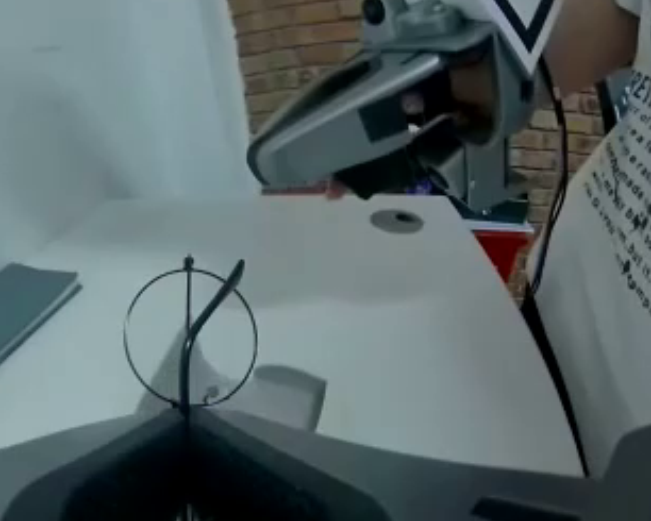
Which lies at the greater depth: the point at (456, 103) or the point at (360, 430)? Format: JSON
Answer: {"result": "point at (360, 430)"}
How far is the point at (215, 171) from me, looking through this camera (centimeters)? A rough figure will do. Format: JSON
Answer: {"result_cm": 84}
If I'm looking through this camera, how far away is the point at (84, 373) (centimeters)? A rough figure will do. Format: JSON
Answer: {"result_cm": 21}
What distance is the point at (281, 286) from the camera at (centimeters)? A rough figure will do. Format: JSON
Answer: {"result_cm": 34}
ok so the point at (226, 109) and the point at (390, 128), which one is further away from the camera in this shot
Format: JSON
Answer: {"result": "point at (226, 109)"}
